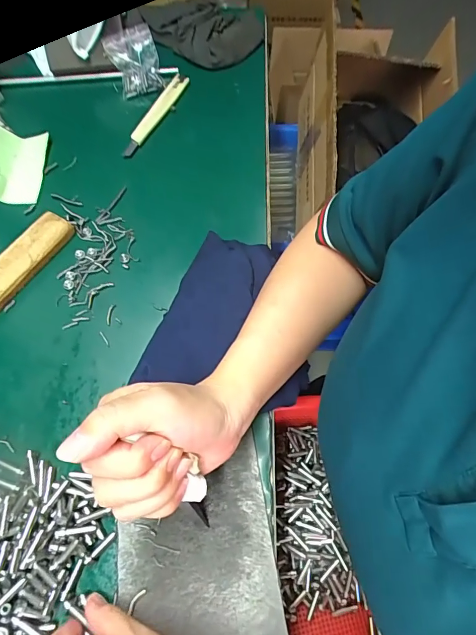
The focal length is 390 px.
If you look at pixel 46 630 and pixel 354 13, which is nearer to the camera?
pixel 46 630

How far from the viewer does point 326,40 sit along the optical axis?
0.58m

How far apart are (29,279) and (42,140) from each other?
182mm

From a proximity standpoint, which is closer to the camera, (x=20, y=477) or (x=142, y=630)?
(x=142, y=630)

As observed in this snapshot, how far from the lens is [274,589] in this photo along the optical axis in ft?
0.89

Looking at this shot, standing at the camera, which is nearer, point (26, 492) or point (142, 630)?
point (142, 630)

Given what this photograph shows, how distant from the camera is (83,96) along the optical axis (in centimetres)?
51.7

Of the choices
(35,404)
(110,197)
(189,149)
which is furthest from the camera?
(189,149)

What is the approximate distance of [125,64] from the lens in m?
0.49

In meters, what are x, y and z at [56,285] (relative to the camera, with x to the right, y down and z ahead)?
(-0.176, -0.031, 0.376)

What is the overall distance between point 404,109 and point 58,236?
0.69 meters

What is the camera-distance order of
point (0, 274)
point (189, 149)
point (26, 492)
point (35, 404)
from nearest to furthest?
point (26, 492)
point (35, 404)
point (0, 274)
point (189, 149)

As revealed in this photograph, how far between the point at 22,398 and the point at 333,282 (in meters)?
0.28

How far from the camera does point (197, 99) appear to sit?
0.51 m

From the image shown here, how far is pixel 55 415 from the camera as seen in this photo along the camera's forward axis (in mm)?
326

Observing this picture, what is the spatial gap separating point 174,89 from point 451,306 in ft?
1.50

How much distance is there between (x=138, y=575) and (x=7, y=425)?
15.9 centimetres

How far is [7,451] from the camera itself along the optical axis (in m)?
0.31

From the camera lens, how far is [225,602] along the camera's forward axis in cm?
27.0

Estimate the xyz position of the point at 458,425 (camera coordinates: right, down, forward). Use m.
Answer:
(0.101, 0.050, 0.179)

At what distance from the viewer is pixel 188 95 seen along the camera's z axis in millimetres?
509

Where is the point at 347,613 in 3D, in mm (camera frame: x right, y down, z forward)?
(107, 289, 379)

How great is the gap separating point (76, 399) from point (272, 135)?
675 millimetres
